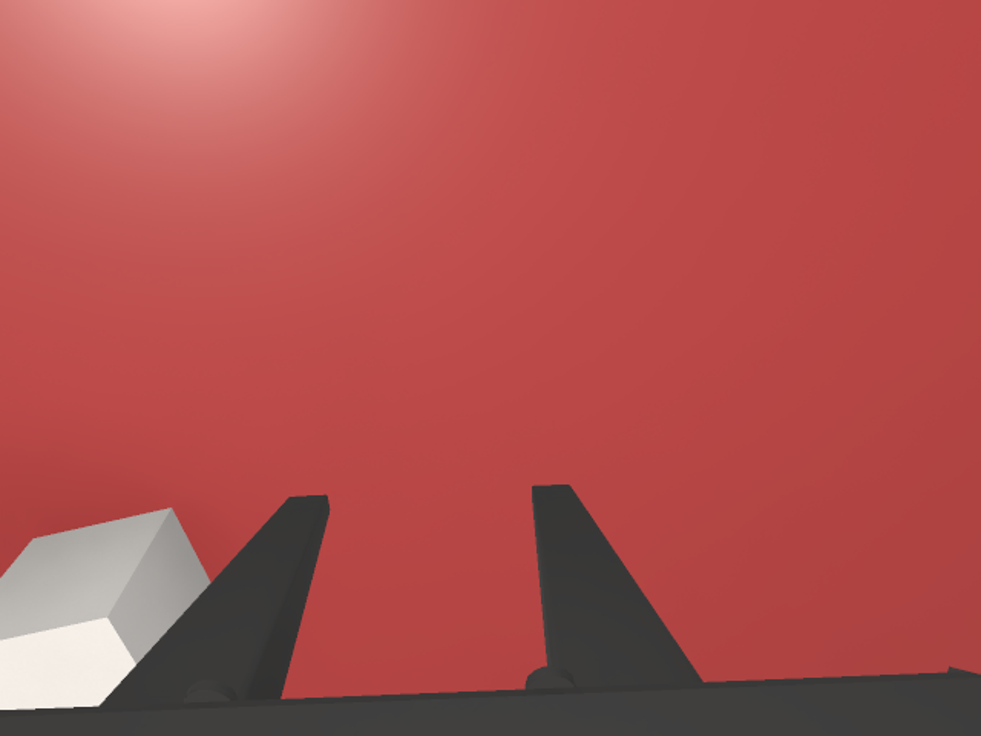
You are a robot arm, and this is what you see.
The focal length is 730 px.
Can you confirm the block lies to the right of the end effector? Return a boolean.
=> False
Distance from the jaw tips to the spot at pixel column 851, row 420 along the approach axis? Report lengths in cm.
=> 6.8
Report fingertip-to-spot at pixel column 949, row 198 range. Report lengths in cm.
=> 14.5
